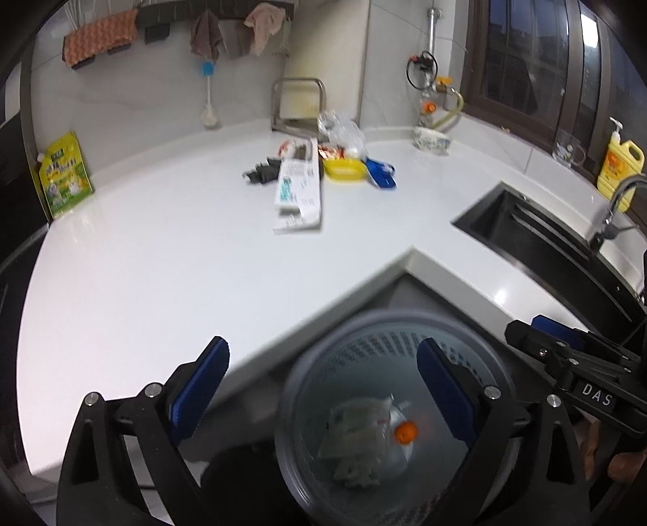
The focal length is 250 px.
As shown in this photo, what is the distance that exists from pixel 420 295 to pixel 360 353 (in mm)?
108

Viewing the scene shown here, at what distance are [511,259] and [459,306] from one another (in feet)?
0.388

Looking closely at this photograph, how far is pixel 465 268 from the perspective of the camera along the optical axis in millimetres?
244

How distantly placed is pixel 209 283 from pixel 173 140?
0.518m

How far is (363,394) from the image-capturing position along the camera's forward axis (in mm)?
418

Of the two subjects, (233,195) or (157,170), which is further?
(157,170)

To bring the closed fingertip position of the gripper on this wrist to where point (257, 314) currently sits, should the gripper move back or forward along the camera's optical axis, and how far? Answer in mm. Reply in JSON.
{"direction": "forward", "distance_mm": 56}

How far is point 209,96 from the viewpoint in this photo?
0.464 m

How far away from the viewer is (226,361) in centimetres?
10.1

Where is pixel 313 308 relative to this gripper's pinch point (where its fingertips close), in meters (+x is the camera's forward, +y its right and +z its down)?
(0.065, -0.008, -0.005)

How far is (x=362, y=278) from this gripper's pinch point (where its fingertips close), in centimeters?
10.2

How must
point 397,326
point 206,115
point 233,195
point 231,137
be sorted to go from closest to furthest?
1. point 397,326
2. point 233,195
3. point 206,115
4. point 231,137

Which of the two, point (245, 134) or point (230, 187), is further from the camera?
point (245, 134)

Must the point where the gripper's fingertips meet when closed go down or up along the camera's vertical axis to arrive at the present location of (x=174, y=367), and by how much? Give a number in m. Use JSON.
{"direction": "down", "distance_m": 0.034}

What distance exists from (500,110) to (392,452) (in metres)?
1.034

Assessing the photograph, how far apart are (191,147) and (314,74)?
361mm

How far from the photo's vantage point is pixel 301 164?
32.8 cm

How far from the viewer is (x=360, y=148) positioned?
410 mm

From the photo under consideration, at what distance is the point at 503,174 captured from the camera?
553 millimetres

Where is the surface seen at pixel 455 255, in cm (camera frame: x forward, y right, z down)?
(26.0, 15.4, -1.8)

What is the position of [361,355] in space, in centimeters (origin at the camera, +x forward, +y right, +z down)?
(31.0, 5.0, 11.2)

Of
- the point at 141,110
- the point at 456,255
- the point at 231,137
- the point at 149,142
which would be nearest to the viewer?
the point at 456,255

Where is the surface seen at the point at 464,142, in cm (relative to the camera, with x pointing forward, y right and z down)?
(61.7, 44.7, -40.9)

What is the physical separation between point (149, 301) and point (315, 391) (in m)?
0.210

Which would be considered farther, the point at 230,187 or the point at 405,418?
the point at 405,418

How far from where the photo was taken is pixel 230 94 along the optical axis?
50.2cm

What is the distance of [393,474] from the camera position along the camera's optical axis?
325mm
